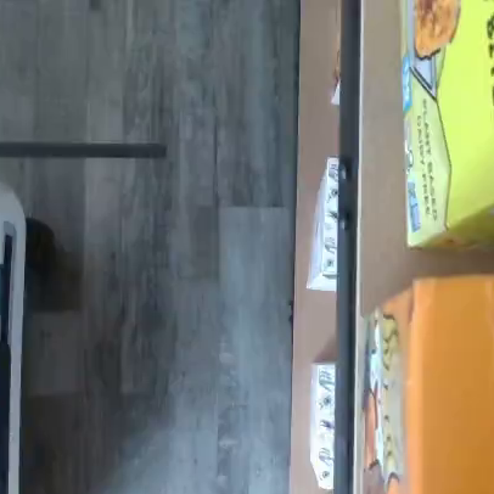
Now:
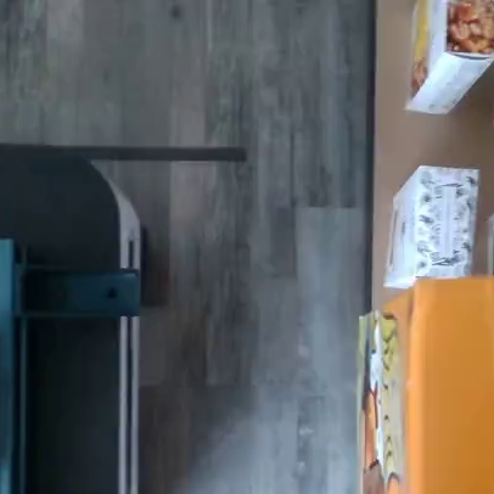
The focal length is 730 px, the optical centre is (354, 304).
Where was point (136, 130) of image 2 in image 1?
[50, 125]
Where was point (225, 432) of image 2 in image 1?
[140, 443]
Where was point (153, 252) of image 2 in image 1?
[63, 253]
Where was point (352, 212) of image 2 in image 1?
[278, 211]
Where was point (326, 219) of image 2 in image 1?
[251, 219]
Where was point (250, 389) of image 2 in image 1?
[167, 398]
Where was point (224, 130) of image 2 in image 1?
[143, 126]
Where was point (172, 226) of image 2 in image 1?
[86, 226]
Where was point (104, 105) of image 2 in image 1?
[16, 99]
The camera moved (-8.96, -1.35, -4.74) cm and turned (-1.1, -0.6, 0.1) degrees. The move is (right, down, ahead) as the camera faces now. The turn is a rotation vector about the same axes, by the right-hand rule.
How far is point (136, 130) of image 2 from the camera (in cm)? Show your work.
In image 1: (50, 125)
Lens distortion: small
With the camera's turn undone = (50, 125) rotated by (1.1, 0.6, -0.1) degrees = (57, 111)
Parallax in x = 57 - 136 = -79 px
Pixels from centre = 57 - 354 = -297 px
Depth = (focal length * move right - pixels from centre * move ahead) / parallax = (730 * (-8.96) - (-297) * (-4.74)) / (-79) = (-6540.8 - 1407.78) / (-79) = -7948.58 / (-79) = 100.6 cm
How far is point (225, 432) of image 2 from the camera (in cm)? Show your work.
In image 1: (140, 443)
Lens distortion: small
With the camera's turn undone = (140, 443) rotated by (1.1, 0.6, -0.1) degrees = (149, 428)
Parallax in x = 149 - 225 = -76 px
Pixels from centre = 149 - 354 = -205 px
Depth = (focal length * move right - pixels from centre * move ahead) / parallax = (730 * (-8.96) - (-205) * (-4.74)) / (-76) = (-6540.8 - 971.7) / (-76) = -7512.5 / (-76) = 98.8 cm
